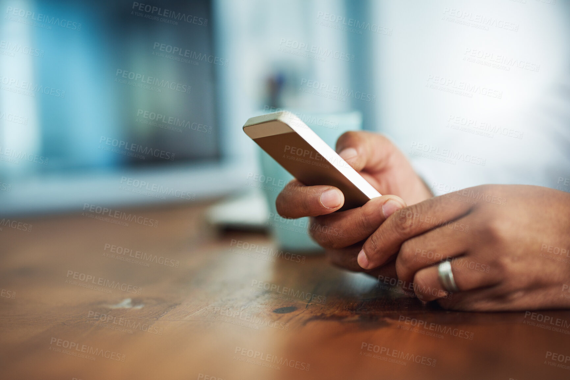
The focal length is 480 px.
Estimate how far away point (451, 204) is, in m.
0.279
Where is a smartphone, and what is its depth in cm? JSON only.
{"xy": [307, 155], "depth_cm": 28.5}
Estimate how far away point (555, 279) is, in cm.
27.7
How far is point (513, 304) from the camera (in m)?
0.281
